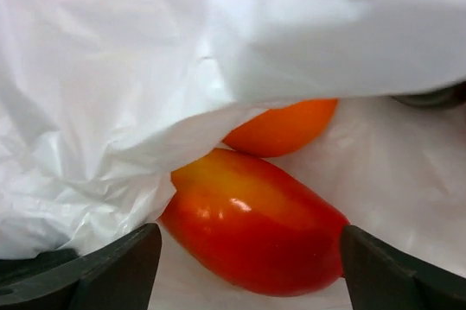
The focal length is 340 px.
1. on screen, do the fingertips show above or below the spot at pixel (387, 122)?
Below.
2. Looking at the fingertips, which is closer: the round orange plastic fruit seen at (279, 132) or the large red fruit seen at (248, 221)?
The large red fruit.
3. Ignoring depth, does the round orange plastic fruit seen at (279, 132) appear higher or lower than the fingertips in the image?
Higher.
